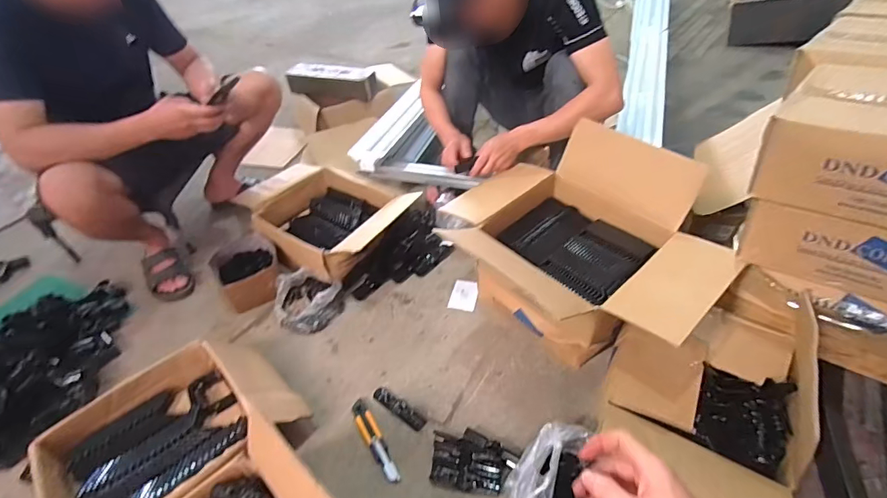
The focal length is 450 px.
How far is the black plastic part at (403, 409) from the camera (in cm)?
94.7
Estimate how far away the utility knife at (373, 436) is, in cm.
90.0
